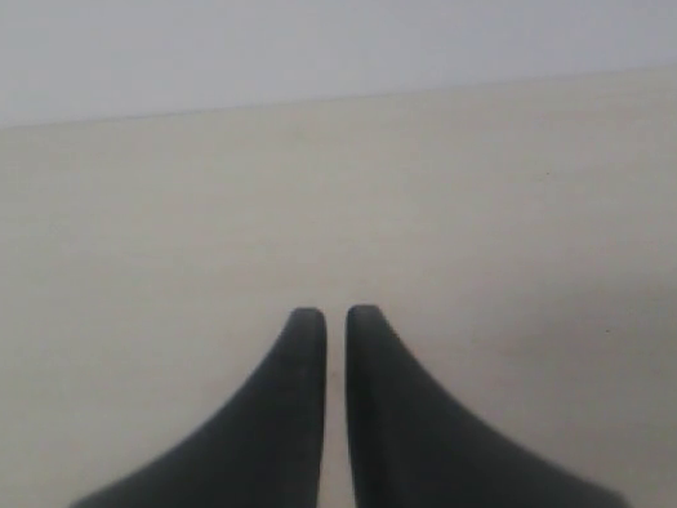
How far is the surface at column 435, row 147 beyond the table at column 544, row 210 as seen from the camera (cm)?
9.7cm
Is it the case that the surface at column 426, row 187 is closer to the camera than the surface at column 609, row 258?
no
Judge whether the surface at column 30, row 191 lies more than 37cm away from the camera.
yes
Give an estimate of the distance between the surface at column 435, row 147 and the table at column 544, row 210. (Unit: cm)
13.3cm
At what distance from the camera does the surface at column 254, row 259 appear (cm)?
45.7cm
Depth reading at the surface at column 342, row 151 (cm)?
58.0cm
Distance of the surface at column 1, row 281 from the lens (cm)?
46.6cm
